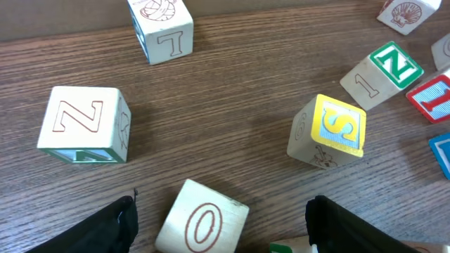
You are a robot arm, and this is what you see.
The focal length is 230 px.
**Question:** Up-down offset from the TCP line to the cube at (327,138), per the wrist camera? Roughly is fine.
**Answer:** up: 17 mm

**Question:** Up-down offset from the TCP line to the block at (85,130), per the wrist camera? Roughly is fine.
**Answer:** up: 26 mm

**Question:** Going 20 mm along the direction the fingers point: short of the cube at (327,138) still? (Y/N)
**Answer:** Y

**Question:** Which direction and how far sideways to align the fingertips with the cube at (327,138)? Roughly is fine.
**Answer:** right: 53 mm

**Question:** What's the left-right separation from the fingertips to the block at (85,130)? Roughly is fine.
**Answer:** left: 62 mm

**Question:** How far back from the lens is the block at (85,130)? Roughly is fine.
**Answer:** 101 mm

